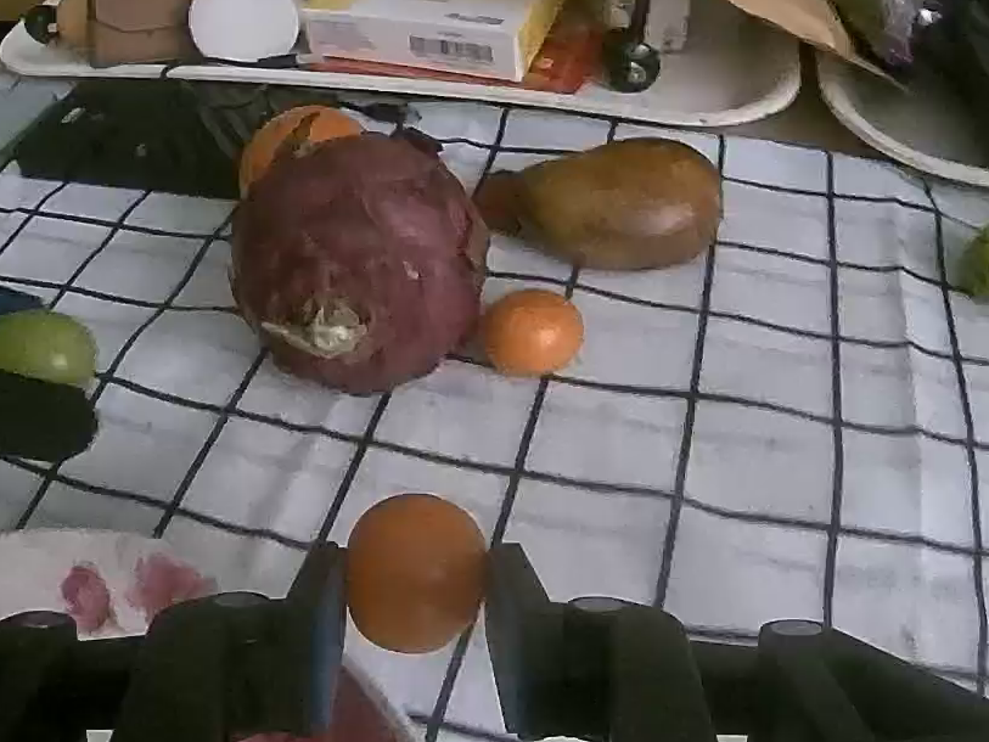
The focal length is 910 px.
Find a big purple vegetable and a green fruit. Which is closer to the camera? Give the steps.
Big purple vegetable: at (355, 241), depth ≈ 24.3 cm
Green fruit: at (45, 346), depth ≈ 19.0 cm
Comparison: 19.0 < 24.3
Closer: green fruit
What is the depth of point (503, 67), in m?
0.396
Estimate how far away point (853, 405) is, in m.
0.264
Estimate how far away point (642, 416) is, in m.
0.271
